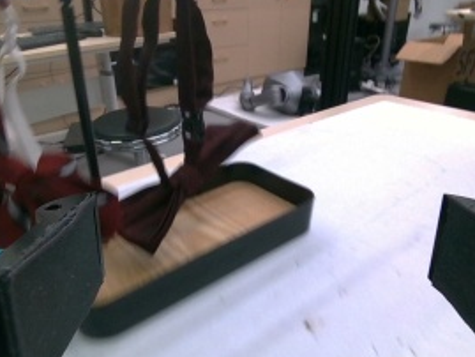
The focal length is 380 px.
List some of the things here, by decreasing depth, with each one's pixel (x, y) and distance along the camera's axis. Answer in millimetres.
black keyboard: [94, 29], 1573 mm
black rectangular tray: [126, 311], 221 mm

